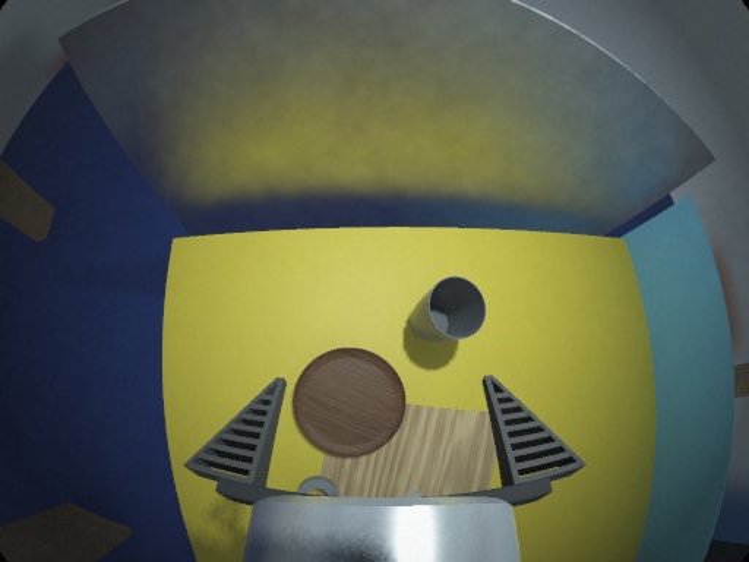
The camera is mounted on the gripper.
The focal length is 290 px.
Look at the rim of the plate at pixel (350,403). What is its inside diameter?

about 16.2 cm

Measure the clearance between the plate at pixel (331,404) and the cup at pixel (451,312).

about 5.9 cm

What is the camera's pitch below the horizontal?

about 70°

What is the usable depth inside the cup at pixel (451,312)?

about 10.8 cm

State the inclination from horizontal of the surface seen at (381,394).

about 0°

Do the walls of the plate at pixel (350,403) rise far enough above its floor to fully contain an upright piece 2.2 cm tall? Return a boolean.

false

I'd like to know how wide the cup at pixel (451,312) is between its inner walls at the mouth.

about 7.8 cm

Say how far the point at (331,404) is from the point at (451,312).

about 23.2 cm

